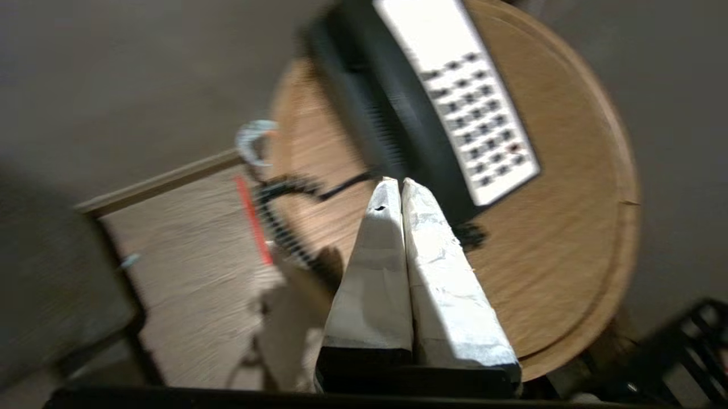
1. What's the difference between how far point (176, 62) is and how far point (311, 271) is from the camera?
16.7cm.
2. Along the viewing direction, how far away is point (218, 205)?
85.7cm.
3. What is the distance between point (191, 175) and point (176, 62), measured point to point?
42.7cm.
